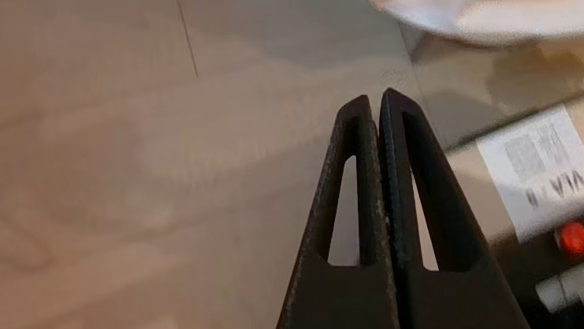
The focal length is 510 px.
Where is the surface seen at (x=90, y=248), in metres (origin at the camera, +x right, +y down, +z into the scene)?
(-0.263, 0.110, 0.705)

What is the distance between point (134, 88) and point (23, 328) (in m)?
0.340

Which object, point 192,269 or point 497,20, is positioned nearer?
point 497,20

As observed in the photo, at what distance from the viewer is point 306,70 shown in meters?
0.721

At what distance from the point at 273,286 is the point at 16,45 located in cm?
48.5

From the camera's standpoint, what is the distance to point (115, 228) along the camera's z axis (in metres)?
0.708

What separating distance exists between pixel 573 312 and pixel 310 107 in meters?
0.409

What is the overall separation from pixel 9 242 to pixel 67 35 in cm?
28.9

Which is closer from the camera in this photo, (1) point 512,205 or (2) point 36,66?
(1) point 512,205

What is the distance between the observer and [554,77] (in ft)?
2.424

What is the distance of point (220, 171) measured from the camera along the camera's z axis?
71.2 cm

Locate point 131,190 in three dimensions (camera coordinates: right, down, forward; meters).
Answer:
(-0.212, 0.034, 0.709)

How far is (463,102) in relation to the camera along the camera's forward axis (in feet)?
2.398

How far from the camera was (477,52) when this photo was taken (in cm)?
73.9

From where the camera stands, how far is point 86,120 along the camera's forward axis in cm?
71.1

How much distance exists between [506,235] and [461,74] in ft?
1.125

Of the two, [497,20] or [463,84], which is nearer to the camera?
[497,20]

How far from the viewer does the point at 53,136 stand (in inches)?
27.95

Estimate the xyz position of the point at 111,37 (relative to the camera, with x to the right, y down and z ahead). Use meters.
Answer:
(-0.251, -0.180, 0.732)

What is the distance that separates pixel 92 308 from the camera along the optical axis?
701 mm

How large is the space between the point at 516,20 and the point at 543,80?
392mm
